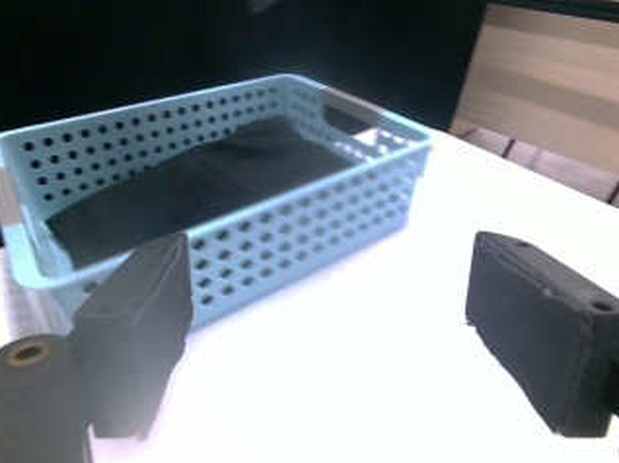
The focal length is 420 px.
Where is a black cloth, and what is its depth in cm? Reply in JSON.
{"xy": [236, 170], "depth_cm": 39.8}
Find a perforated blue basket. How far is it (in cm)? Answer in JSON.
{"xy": [55, 160], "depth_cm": 36.0}
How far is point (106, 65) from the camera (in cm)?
87.2
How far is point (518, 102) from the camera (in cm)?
143.9
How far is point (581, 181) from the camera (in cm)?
169.5
